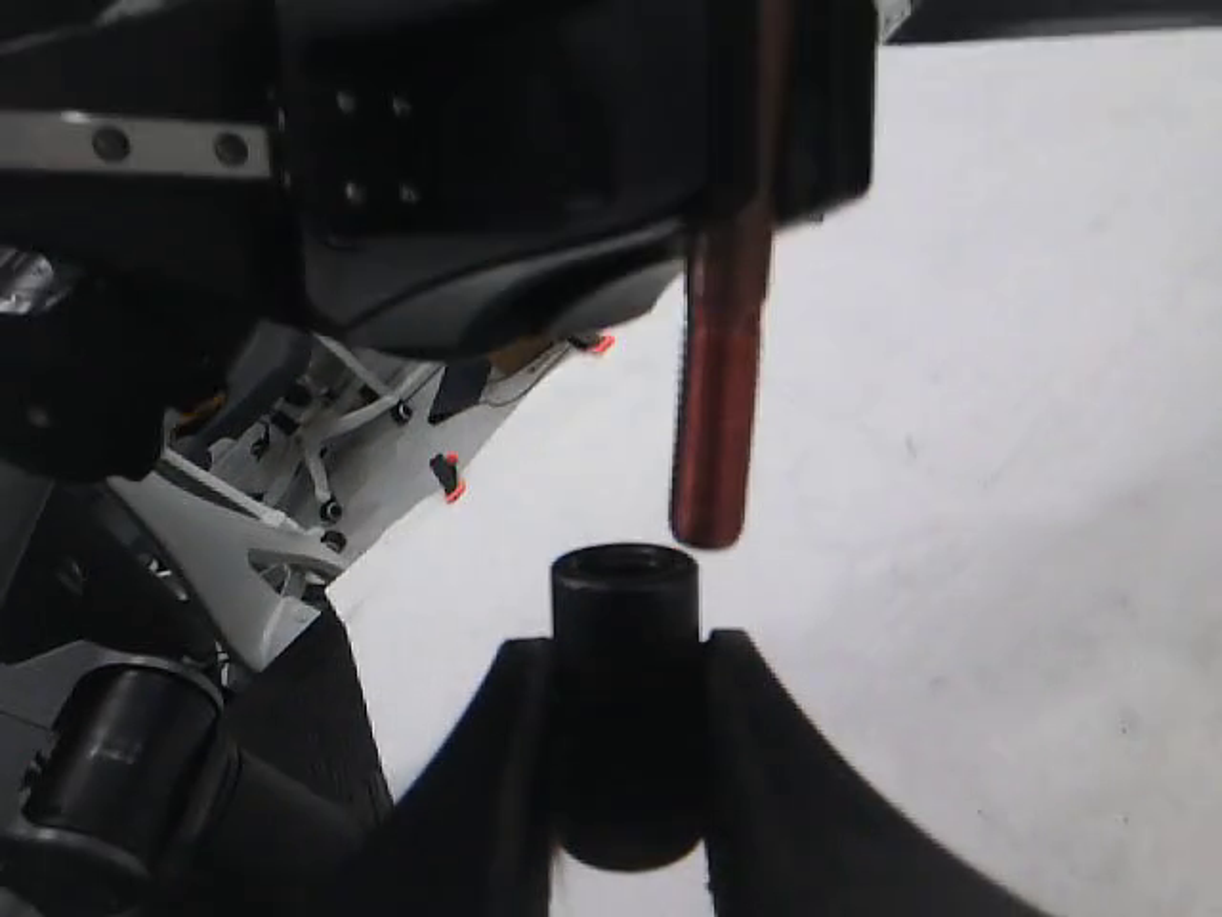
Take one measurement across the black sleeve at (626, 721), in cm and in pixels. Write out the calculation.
Physical size ≈ 3.6 cm
Edge pixels: (621, 545), (632, 872)
Size in pixels = √((632 - 621)² + (872 - 545)²) = 327 px
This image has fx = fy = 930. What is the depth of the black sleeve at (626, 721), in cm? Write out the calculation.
Distance = focal length · physical size / size in pixels = 930 · 3.6 / 327 = 10.2 cm
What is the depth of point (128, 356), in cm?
17.7
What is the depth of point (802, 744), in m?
0.090
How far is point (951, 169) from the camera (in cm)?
54.7
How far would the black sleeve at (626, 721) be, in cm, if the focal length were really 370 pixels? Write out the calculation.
Distance = focal length · physical size / size in pixels = 370 · 3.6 / 327 = 4.1 cm
